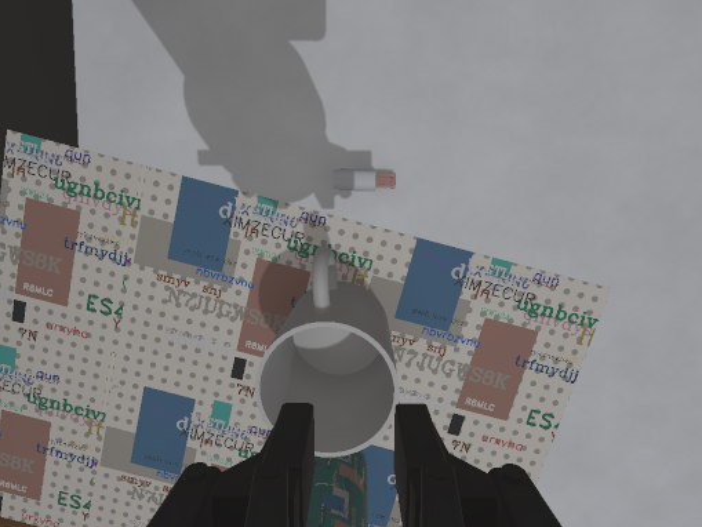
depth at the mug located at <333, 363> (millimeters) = 339
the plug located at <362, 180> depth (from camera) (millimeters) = 303
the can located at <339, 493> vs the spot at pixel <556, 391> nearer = can located at <339, 493>
